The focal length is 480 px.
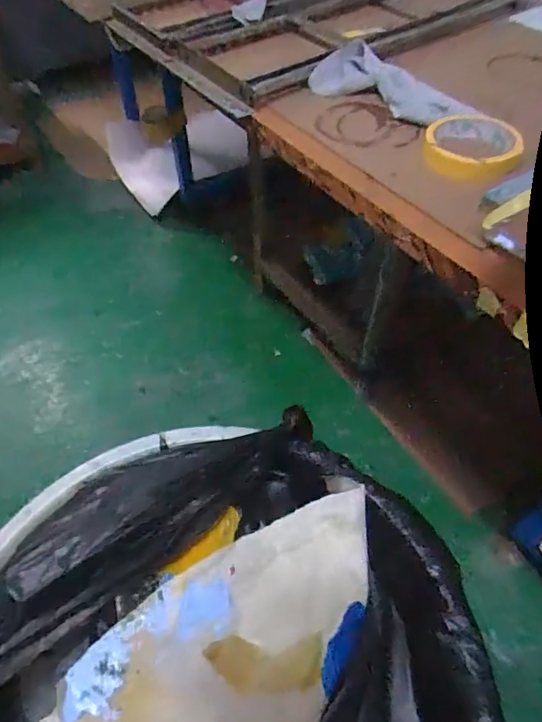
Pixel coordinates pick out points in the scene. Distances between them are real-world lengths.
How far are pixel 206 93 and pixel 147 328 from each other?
3.008ft

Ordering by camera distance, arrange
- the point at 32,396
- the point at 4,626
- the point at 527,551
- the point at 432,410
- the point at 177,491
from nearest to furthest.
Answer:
the point at 4,626 < the point at 177,491 < the point at 527,551 < the point at 432,410 < the point at 32,396

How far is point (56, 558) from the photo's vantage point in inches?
16.89

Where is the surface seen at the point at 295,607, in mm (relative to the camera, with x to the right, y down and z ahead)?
(21, 214, 421)

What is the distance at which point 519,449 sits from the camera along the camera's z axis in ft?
3.287

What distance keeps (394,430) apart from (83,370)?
868mm

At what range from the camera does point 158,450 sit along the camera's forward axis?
56.1cm

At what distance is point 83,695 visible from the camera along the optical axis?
1.182 ft

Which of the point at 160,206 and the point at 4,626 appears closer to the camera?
the point at 4,626

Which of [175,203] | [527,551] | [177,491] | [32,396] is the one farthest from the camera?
[175,203]

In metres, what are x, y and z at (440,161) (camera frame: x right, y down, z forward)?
(0.171, -0.202, 0.489)

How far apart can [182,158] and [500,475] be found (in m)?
1.553

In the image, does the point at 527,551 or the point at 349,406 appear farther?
the point at 349,406

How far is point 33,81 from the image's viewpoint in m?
1.961

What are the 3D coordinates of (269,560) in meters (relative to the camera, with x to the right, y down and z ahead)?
(-0.002, 0.178, 0.432)

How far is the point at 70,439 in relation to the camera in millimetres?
1205

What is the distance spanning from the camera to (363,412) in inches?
47.07

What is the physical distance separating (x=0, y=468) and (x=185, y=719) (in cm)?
103.2

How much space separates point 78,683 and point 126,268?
5.055ft

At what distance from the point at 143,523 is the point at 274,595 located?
0.139 meters

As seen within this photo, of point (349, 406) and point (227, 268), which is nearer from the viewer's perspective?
point (349, 406)

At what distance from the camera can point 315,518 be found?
0.452m

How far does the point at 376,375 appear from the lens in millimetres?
1193
